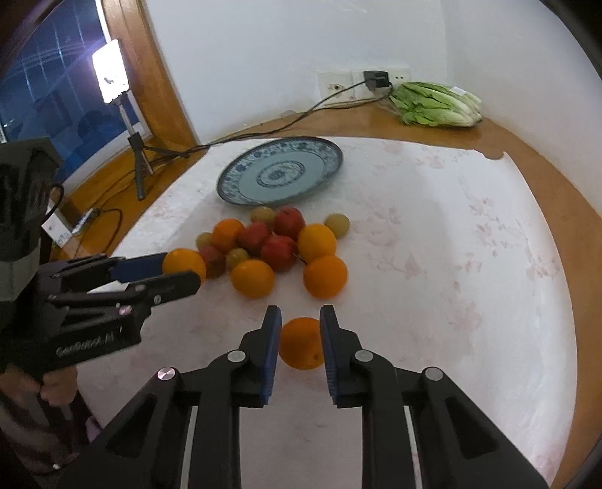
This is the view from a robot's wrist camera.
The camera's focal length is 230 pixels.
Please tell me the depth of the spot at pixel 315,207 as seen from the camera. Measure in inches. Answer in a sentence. The distance from the camera to the spot at pixel 315,207 comes out to 10.0in.
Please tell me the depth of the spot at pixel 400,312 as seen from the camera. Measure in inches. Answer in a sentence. The distance from the camera to the spot at pixel 400,312 comes out to 6.4in.
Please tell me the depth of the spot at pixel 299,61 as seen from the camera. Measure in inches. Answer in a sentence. The distance from the camera to the spot at pixel 299,61 comes out to 16.1in.
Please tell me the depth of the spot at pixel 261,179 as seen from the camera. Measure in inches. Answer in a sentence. The distance from the camera to the spot at pixel 261,179 comes out to 12.1in.
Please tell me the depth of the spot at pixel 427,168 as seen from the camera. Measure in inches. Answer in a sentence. The distance from the camera to the spot at pixel 427,168 comes out to 10.3in.
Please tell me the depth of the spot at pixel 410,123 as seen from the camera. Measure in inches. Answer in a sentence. The distance from the camera to the spot at pixel 410,123 comes out to 14.9in.
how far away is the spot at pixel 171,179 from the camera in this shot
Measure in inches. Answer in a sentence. Measured from the camera, the spot at pixel 171,179 is 16.7in away.
